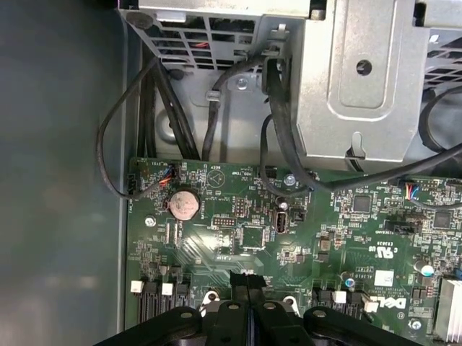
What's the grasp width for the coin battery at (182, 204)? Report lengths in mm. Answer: 21 mm
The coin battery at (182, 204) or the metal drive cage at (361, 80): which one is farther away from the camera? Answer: the coin battery
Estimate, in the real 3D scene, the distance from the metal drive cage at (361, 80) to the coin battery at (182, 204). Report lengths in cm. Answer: 13.1 cm
